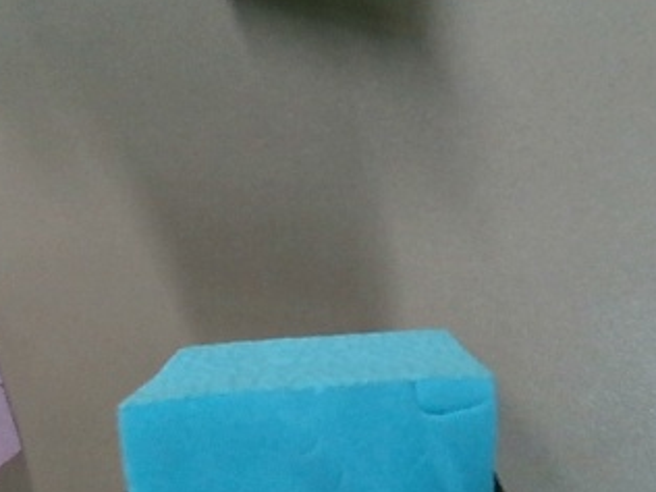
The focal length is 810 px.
Checking: how far is pixel column 389, row 310 from my camera right now?
=> Roughly 24 centimetres from the viewpoint.
i need the depth for pixel column 79, row 389
=> The camera is 27 centimetres from pixel column 79, row 389.
nearer the camera? pixel column 158, row 455 or pixel column 223, row 100
=> It looks like pixel column 158, row 455 is nearer.
